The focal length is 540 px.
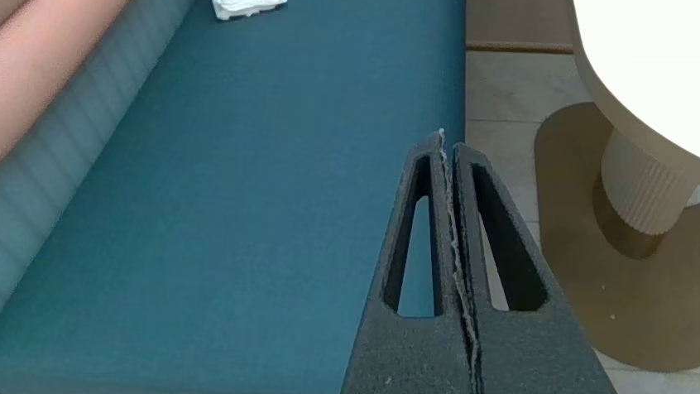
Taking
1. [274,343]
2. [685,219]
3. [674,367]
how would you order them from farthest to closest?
[685,219] → [674,367] → [274,343]

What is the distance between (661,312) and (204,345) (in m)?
0.907

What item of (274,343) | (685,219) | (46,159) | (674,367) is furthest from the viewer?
(685,219)

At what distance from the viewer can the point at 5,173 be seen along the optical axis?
0.662 m

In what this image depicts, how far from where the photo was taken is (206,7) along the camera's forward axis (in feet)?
3.396

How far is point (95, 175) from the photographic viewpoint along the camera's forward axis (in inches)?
30.87

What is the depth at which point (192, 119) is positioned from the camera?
836mm

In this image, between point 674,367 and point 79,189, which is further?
point 674,367

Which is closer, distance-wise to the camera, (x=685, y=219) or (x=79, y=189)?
(x=79, y=189)

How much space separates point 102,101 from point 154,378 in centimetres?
42.7

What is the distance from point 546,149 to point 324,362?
0.979 metres

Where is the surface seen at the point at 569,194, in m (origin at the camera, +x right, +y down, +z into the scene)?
(0.525, -0.008, 1.250)

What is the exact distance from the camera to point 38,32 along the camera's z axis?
2.061 ft

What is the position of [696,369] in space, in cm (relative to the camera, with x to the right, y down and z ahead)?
(65.6, 32.8, 97.9)

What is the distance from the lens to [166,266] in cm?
67.3

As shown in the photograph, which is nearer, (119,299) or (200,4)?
(119,299)

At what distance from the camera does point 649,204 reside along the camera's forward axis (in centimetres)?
98.8

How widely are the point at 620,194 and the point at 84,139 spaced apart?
0.949 meters

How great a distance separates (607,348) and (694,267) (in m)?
0.290

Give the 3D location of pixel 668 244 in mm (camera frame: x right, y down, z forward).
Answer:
(704, 105, 1141)

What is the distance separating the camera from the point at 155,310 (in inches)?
25.13

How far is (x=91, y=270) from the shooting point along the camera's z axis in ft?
2.241

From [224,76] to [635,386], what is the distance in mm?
920
